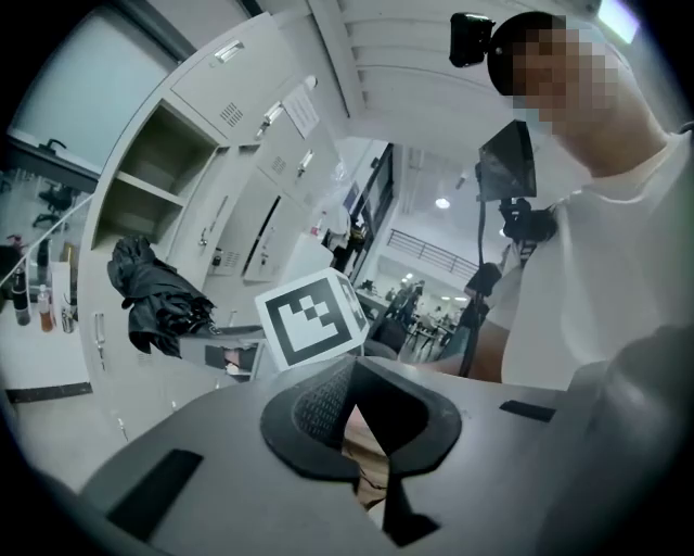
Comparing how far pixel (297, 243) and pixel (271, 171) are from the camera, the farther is pixel (297, 243).
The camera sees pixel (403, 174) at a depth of 4495 mm.
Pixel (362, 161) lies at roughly 2094 mm from the camera.
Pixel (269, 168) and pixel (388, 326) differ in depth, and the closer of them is pixel (269, 168).
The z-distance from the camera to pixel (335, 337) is 115 mm.
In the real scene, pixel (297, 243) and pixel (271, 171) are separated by 461 mm, point to point.
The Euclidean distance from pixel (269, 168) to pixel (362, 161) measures 2046 mm.
